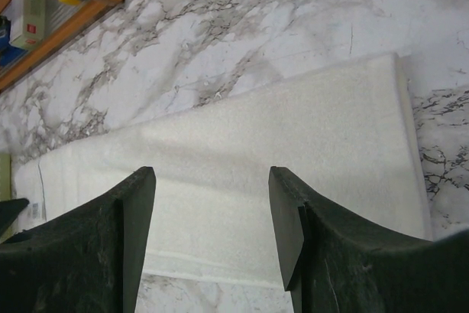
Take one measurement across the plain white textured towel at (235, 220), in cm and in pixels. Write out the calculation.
Real span ~ 15.6 cm
Opposite edges: (202, 107), (254, 284)
Apparent span = sqrt((254 - 202)**2 + (284 - 107)**2) = 184 px
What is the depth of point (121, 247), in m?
0.098
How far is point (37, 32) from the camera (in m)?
0.515
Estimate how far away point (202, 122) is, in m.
0.306
